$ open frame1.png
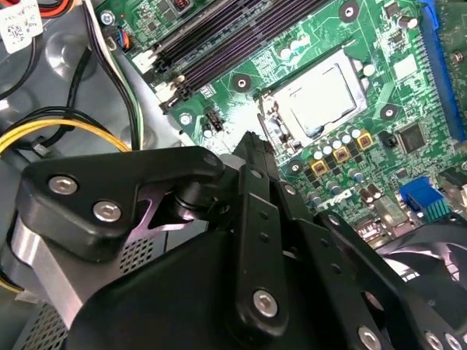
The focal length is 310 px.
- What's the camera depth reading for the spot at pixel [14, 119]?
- 8.1 inches or so.
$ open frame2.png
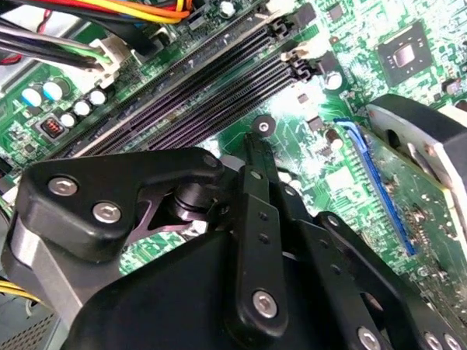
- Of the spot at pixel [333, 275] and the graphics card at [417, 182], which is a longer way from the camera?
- The graphics card at [417, 182].
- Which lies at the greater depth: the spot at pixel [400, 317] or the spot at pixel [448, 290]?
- Looks like the spot at pixel [448, 290].
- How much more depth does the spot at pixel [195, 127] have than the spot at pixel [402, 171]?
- by 1.2 inches
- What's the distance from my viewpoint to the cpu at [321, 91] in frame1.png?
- About 7.8 inches from the camera.
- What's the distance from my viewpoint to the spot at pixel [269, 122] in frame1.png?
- About 8.2 inches from the camera.
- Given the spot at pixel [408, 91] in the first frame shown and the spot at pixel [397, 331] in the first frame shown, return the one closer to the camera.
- The spot at pixel [397, 331] in the first frame shown is closer.
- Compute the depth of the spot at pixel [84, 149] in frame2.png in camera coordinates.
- Close to 5.1 inches.
